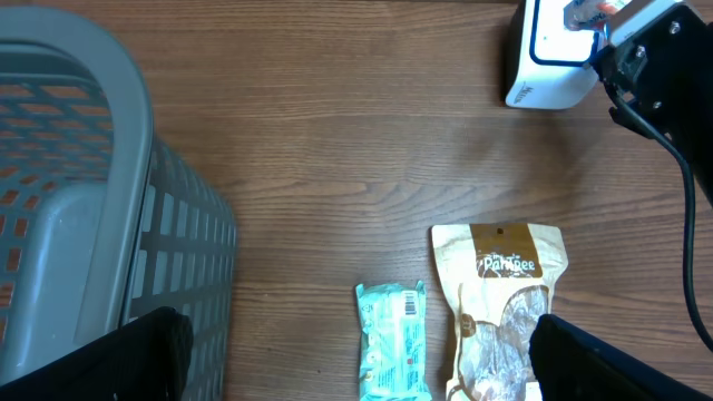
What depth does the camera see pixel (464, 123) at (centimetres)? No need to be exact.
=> 45 centimetres
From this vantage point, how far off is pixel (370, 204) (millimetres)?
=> 435 millimetres
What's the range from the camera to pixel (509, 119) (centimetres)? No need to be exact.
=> 45 centimetres
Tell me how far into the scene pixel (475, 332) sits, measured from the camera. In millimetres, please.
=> 369 millimetres
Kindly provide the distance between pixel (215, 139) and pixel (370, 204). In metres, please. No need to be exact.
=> 0.21 metres
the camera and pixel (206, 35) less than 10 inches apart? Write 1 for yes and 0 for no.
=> 0
